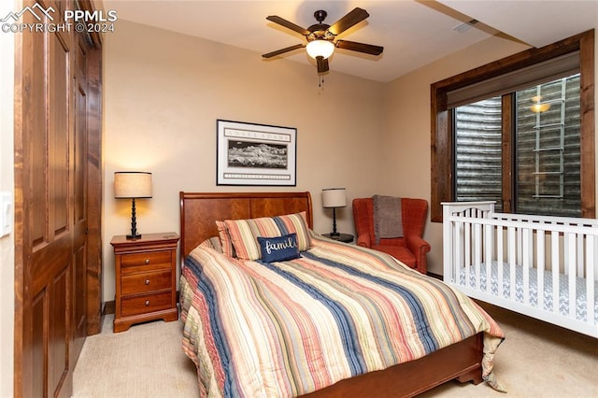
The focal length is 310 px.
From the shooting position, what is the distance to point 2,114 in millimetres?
930

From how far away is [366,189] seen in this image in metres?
4.63

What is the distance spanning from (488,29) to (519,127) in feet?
3.65

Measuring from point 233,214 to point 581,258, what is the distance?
3.25 metres

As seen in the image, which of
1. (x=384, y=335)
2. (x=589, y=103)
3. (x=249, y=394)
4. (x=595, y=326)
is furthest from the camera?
(x=589, y=103)

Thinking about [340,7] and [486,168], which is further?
[486,168]

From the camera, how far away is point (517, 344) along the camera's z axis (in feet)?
8.13

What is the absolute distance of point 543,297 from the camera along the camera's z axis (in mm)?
2305

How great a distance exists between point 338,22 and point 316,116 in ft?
6.00

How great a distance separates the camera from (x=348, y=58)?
3.91 metres

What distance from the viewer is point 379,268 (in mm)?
2320

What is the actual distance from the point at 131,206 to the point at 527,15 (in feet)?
12.7

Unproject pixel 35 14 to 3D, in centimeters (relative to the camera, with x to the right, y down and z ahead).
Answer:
(-98, -69, 116)

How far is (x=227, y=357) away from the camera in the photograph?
1.40 m

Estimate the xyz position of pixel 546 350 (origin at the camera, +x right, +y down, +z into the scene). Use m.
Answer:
(1.88, 1.16, 2.38)

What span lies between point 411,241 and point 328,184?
4.25 feet

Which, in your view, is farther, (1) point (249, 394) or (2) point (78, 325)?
(2) point (78, 325)

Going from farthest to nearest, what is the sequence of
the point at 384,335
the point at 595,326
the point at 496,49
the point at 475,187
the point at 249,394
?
the point at 475,187
the point at 496,49
the point at 595,326
the point at 384,335
the point at 249,394

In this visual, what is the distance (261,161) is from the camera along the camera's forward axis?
3.75 m

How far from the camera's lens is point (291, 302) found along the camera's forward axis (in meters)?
1.70

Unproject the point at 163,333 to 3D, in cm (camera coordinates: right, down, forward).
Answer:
(-117, 116, 270)

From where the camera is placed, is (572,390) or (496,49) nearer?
(572,390)

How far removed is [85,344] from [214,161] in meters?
2.03
